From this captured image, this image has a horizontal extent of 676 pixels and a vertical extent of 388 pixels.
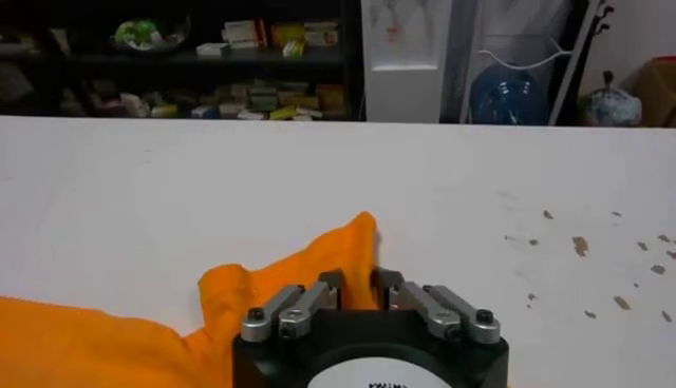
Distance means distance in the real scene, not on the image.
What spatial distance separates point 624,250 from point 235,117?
5.773 ft

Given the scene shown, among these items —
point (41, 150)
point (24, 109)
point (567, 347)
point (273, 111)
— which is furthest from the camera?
point (24, 109)

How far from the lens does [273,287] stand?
0.25 meters

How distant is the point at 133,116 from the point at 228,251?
6.540 feet

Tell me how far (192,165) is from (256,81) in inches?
60.79

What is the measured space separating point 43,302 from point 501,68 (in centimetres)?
154.3

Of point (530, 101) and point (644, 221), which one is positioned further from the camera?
point (530, 101)

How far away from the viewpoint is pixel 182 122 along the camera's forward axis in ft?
1.35

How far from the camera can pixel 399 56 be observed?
1282 mm

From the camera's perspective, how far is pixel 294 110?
5.593ft

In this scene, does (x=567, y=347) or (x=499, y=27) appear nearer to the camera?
(x=567, y=347)

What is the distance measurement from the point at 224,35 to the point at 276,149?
1.48 meters

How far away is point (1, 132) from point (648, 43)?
6.556 ft

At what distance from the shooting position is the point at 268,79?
1.77 meters

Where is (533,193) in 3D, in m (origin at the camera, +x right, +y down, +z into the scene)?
(0.153, -0.002, 0.273)

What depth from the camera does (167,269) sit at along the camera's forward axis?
0.821ft

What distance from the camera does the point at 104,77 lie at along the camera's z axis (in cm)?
196.2

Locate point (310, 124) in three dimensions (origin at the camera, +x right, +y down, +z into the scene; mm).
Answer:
(-35, -78, 382)

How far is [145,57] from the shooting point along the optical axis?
5.169ft

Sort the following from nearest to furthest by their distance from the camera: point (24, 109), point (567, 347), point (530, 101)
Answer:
point (567, 347) → point (530, 101) → point (24, 109)

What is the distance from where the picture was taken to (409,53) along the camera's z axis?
4.159 feet

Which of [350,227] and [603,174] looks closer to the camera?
[350,227]

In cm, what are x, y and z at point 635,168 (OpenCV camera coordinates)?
(24.3, -2.3, 28.4)
